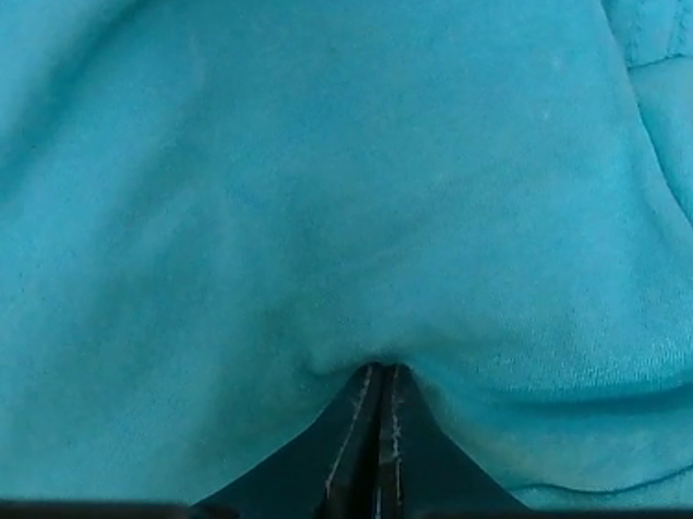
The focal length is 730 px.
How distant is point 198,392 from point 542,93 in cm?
8.4

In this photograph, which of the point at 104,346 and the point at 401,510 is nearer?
the point at 401,510

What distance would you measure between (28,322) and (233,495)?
71mm

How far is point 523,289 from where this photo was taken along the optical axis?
12.9 cm

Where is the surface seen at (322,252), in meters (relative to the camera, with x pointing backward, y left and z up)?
(-0.133, 0.004, 0.001)

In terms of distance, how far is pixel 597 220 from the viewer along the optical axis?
128 millimetres

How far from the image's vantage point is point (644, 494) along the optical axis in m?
0.141

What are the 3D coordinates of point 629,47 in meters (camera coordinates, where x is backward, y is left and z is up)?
(-0.127, -0.050, 0.038)

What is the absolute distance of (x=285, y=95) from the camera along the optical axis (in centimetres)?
13.1

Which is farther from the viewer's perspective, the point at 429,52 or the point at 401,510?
the point at 429,52

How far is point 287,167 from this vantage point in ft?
0.432

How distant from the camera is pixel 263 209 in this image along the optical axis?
133 mm

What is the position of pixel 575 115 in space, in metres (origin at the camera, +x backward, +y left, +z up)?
(-0.127, -0.041, 0.026)

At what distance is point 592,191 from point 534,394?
1.56 inches

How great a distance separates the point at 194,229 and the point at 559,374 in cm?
7.2

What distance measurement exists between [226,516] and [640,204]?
9.2cm

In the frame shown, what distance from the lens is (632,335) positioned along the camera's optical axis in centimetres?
12.9

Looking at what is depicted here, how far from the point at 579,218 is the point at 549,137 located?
0.051ft

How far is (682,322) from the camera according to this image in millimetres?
129

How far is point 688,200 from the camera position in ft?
0.427

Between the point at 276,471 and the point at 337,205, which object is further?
the point at 337,205
